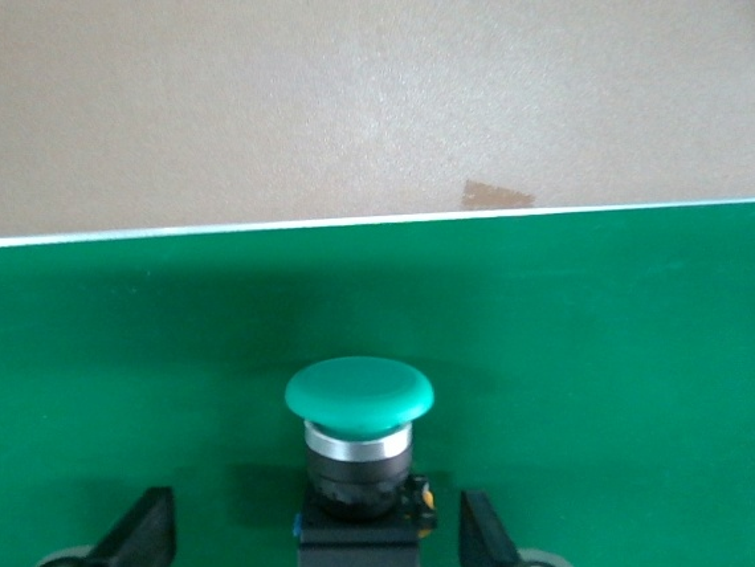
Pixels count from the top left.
Work out how the tool tip must move in its own frame to touch the green-capped button. In centimeters, please. No need to be exact. 1 cm to the right, 4 cm up and 2 cm back from the fingertips.
do i go right to grab the green tray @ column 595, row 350? Reply YES or NO. YES
In the wrist camera, up or down from the end effector centerline, how far is the green tray? In centimeters, please. No need to be exact. Estimate: 5 cm up.
